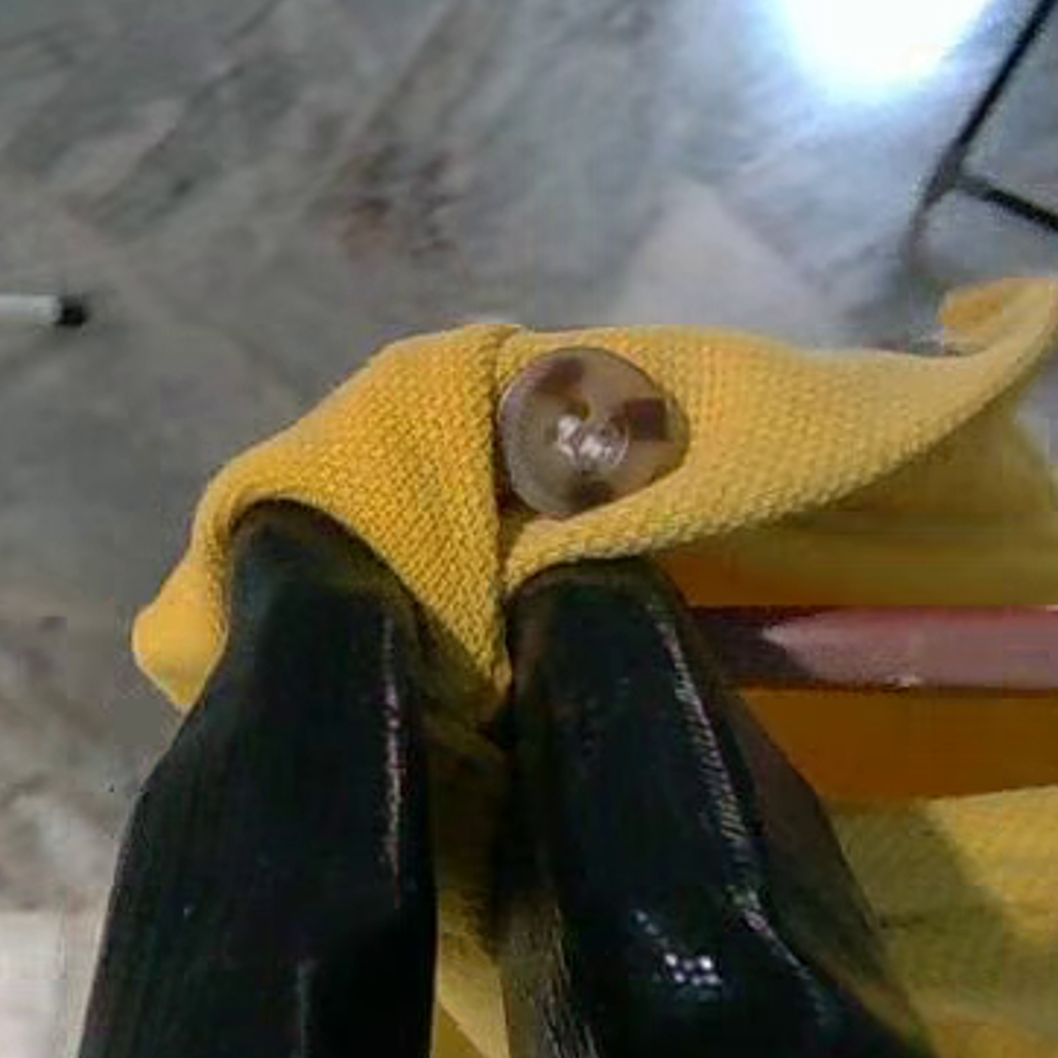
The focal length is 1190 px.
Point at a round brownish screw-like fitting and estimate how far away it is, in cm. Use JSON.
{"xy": [591, 434], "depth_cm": 8.5}
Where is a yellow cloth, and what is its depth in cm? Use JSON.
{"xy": [846, 477], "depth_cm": 8.2}
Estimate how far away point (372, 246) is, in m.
1.115
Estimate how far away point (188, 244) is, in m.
1.095
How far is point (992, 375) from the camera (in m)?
0.086
